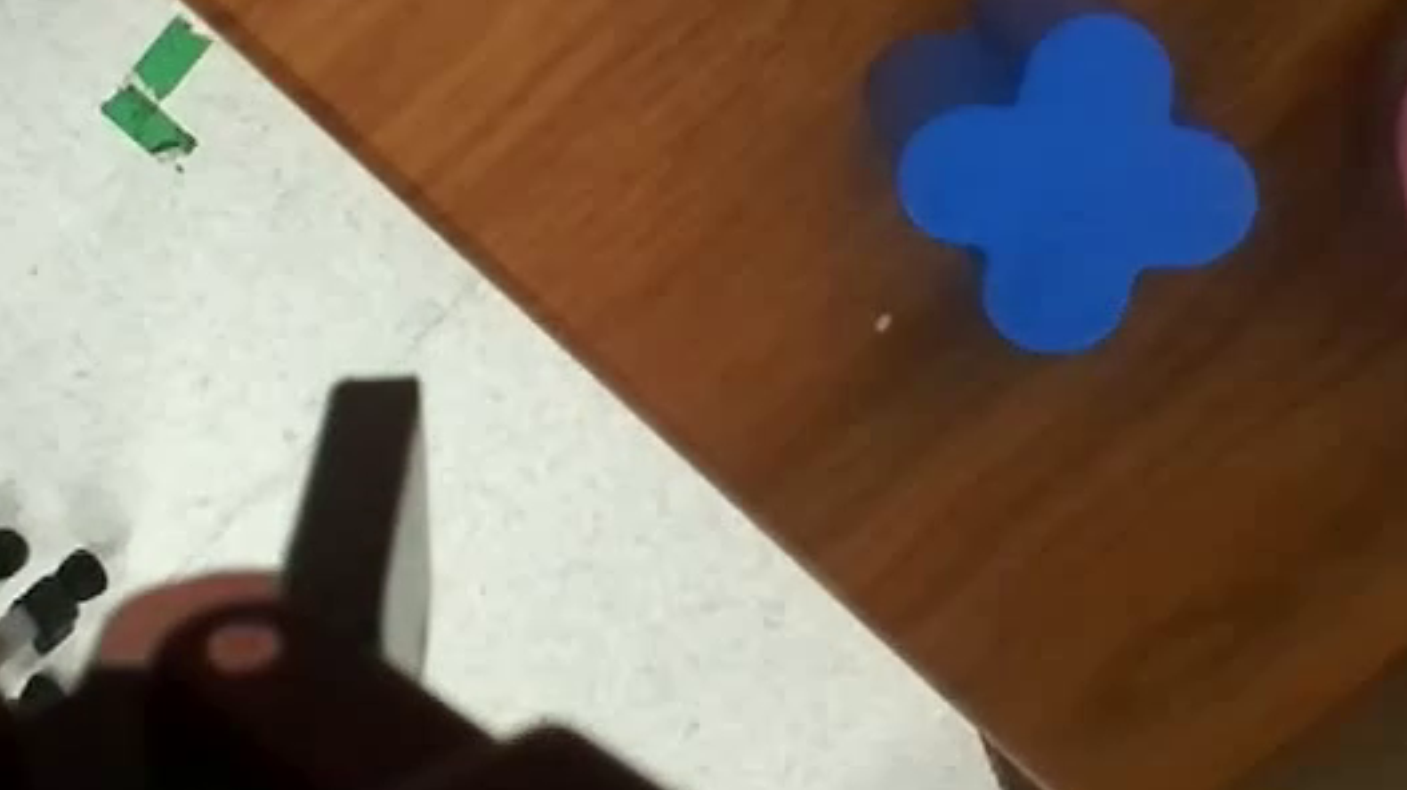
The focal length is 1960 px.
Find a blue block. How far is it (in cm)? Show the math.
Pixel: (1058, 174)
Endpoints: (935, 236), (1170, 66)
Size in the image = sqrt((1170 - 935)^2 + (236 - 66)^2) = 290 px
Real size: about 3.4 cm
Depth = focal length * real size / size in the image = 1960 * 3.4 / 290 = 23.0 cm
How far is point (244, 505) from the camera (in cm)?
110.3
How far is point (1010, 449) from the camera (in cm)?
29.1
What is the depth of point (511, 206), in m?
0.28
